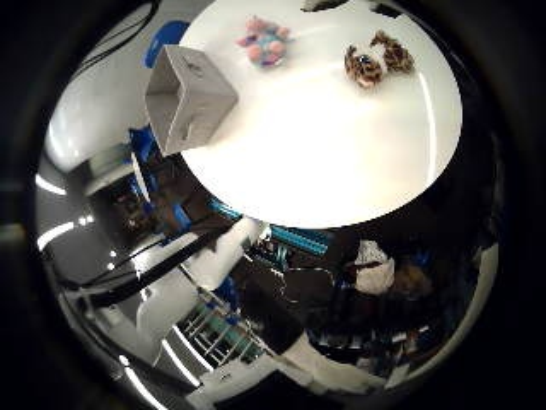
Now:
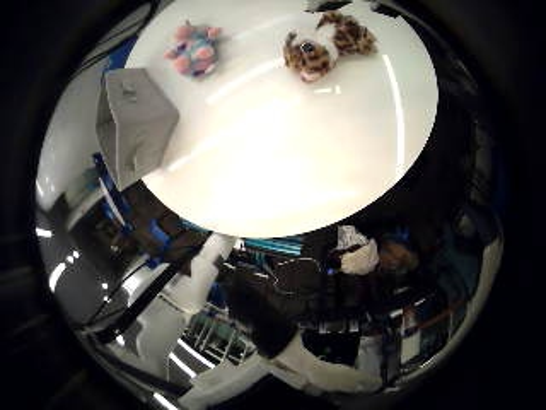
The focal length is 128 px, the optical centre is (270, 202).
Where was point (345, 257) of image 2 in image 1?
[362, 272]
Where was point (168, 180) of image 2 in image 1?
[211, 159]
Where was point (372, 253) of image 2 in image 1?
[389, 273]
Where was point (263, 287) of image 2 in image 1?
[273, 290]
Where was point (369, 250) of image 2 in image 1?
[387, 268]
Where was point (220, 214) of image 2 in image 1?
[258, 198]
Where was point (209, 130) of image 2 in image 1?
[265, 116]
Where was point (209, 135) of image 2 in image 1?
[264, 121]
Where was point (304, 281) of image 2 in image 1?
[313, 291]
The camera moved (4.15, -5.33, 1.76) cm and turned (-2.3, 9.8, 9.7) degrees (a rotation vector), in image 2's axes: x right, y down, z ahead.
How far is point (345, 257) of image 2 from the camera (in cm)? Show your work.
Match in image 1: (362, 272)
Lens distortion: too large to triangulate
Estimated depth ≈ 92.7 cm
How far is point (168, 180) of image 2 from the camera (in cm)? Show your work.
Match in image 1: (211, 159)
Lens distortion: too large to triangulate
Estimated depth ≈ 36.6 cm
